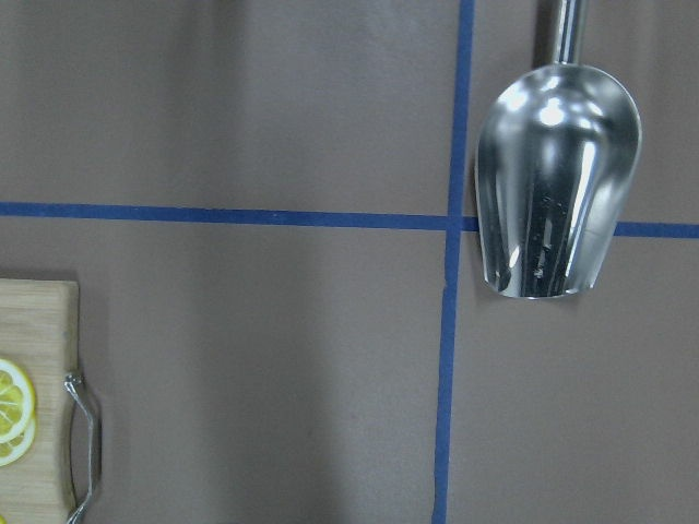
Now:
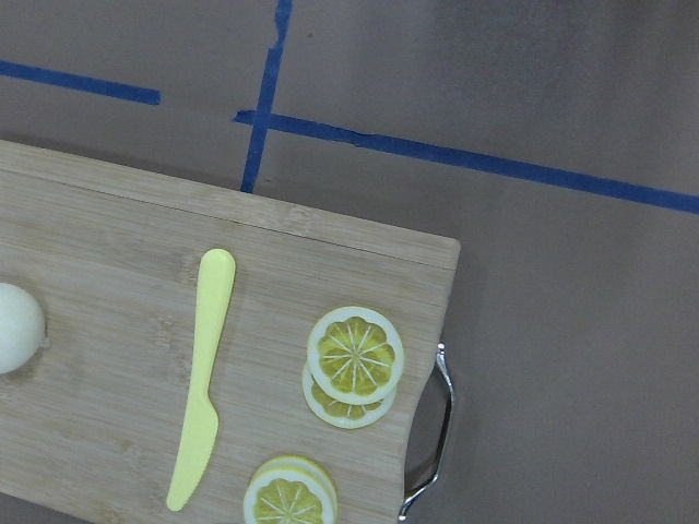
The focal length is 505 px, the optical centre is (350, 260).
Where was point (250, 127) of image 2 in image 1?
out of view
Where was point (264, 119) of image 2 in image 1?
out of view
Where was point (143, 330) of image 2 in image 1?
out of view
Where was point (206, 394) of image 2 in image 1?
out of view
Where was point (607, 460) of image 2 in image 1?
[238, 444]
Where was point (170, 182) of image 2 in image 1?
out of view
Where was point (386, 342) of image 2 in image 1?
[13, 383]
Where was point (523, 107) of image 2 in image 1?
[105, 160]
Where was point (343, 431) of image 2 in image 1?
[1, 469]
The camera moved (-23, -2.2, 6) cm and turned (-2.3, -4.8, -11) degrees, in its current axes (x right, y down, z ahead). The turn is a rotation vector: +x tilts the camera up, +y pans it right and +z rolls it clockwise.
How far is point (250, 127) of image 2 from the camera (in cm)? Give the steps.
In image 1: out of view, so can't triangulate
Estimated depth ≈ 33.1 cm
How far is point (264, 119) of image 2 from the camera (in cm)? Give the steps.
In image 1: out of view, so can't triangulate
Estimated depth ≈ 32.9 cm
